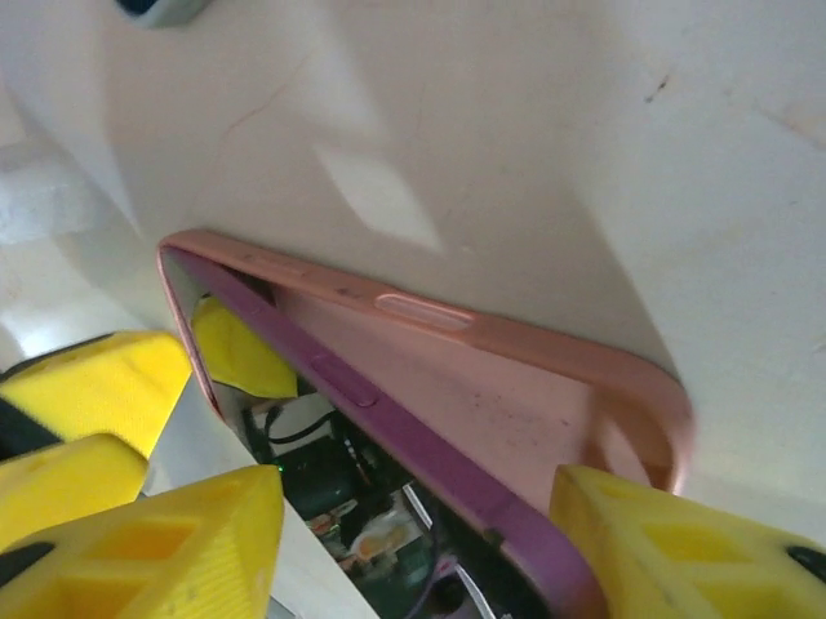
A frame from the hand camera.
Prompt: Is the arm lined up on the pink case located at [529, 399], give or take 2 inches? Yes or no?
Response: Yes.

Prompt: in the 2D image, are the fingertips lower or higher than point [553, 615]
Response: Higher.

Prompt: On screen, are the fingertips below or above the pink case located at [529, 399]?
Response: Below.

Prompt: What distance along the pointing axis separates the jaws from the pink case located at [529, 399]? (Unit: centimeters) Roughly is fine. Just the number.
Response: 1

